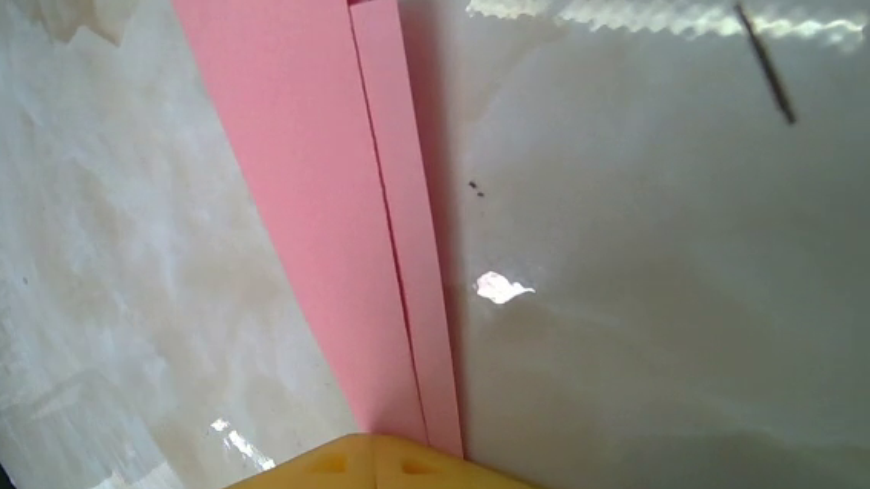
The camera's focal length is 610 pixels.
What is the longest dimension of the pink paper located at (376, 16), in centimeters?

5.7

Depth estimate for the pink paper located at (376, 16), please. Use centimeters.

6.6

